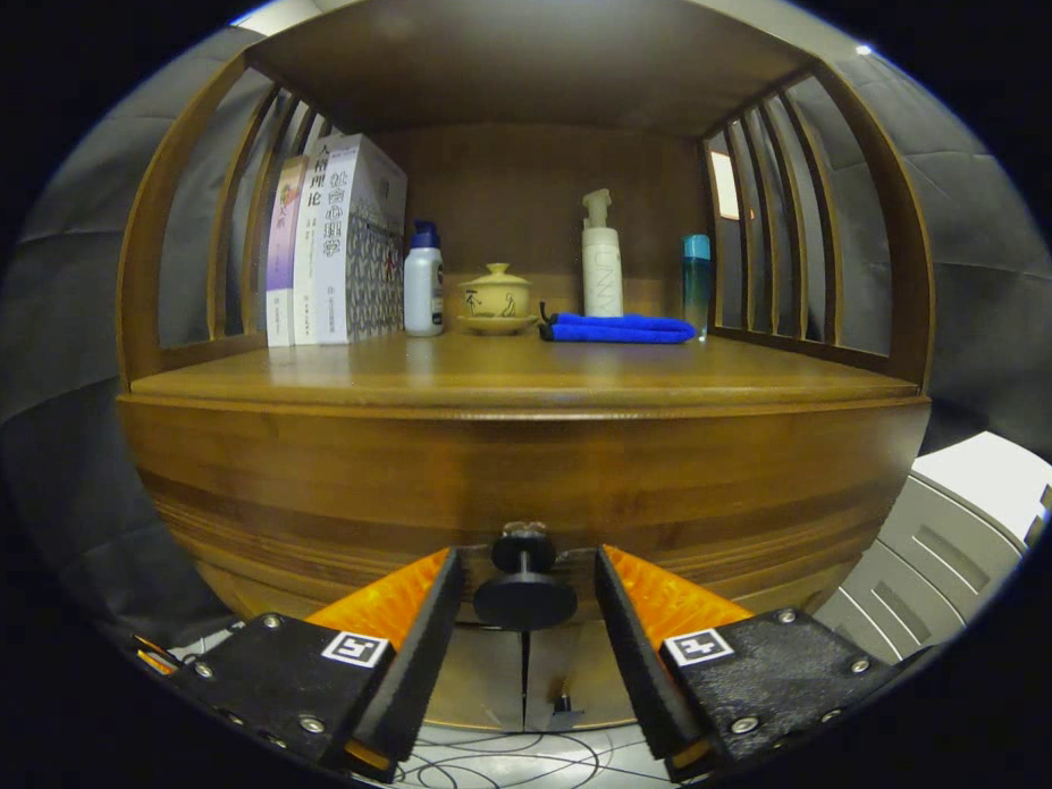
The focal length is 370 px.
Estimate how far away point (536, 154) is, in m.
0.406
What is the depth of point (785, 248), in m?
0.281
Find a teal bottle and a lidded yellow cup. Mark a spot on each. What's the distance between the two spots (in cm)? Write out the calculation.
Teal bottle: pixel (696, 276), depth ≈ 37.1 cm
Lidded yellow cup: pixel (495, 299), depth ≈ 34.5 cm
Offset in the image plane ≈ 22.8 cm
Depth offset = 37.1 - 34.5 = 2.6 cm
Total distance = √(offset in the image plane² + depth offset²) = √(22.8² + 2.6²) = 22.9 cm
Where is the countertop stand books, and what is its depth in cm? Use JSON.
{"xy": [334, 244], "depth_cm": 27.8}
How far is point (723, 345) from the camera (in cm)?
32.3
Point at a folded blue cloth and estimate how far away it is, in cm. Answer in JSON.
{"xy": [617, 328], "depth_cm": 31.2}
